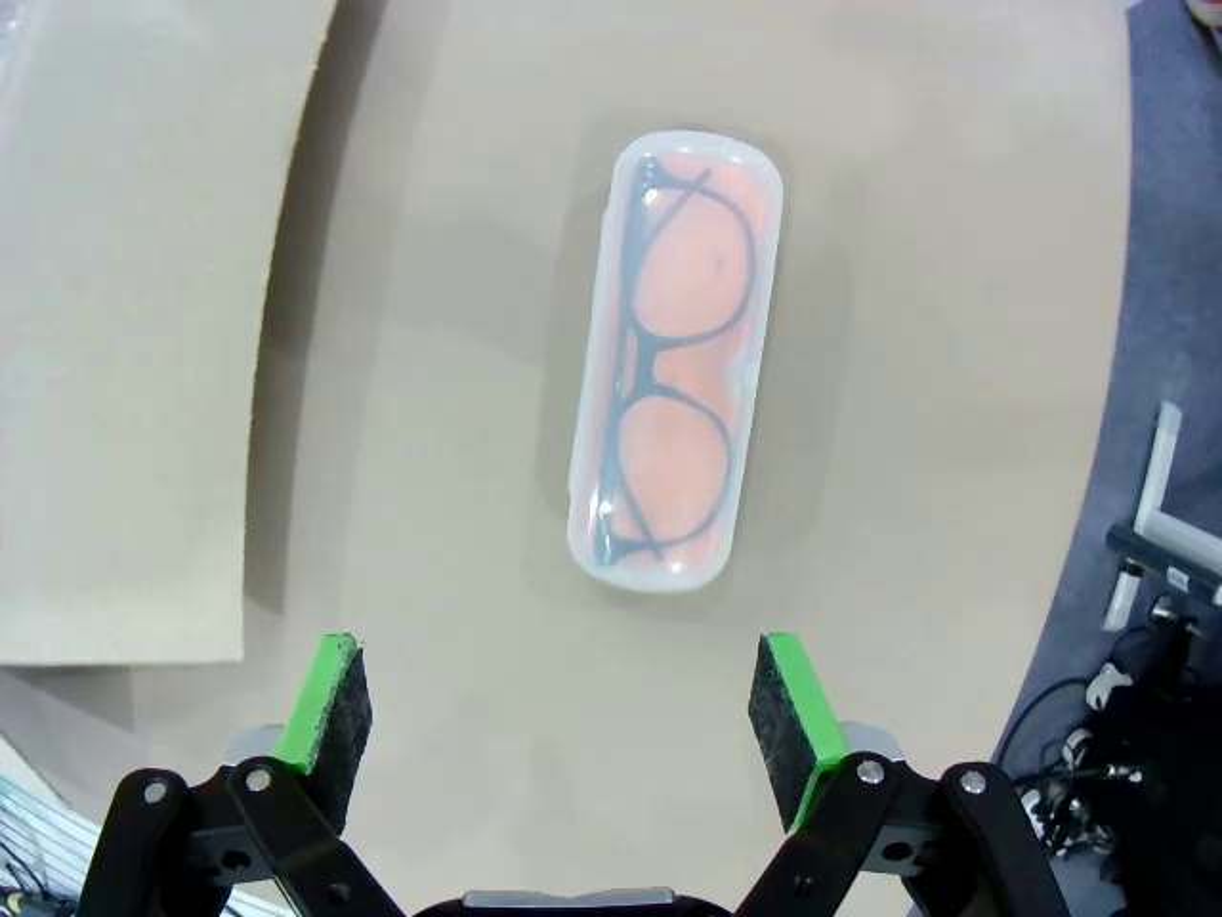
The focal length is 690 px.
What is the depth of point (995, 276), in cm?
24.8
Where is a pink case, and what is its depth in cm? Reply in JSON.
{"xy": [678, 352], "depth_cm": 25.8}
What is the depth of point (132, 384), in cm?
20.9
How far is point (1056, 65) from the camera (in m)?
0.229
